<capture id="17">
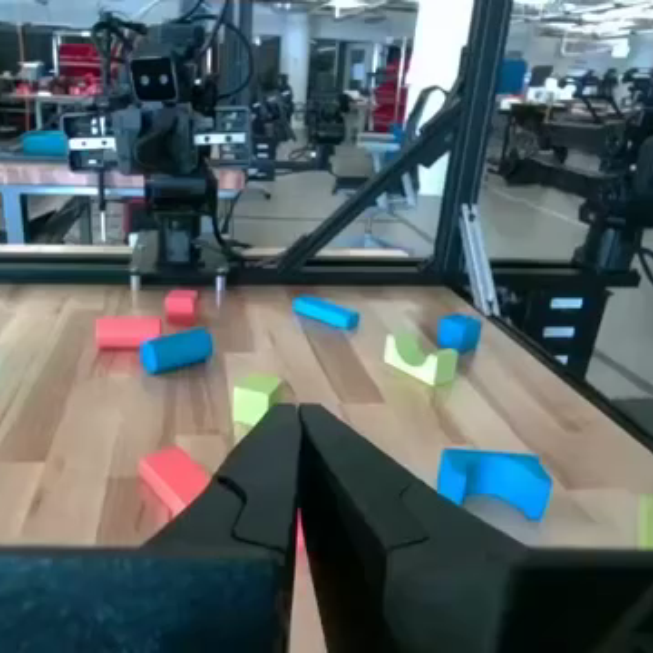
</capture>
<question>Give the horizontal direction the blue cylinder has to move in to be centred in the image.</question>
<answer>Right.</answer>
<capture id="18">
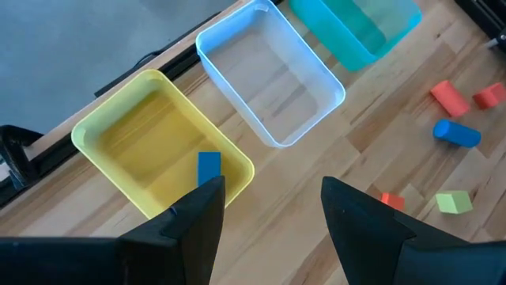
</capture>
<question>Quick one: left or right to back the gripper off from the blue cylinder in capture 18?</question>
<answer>Left.</answer>
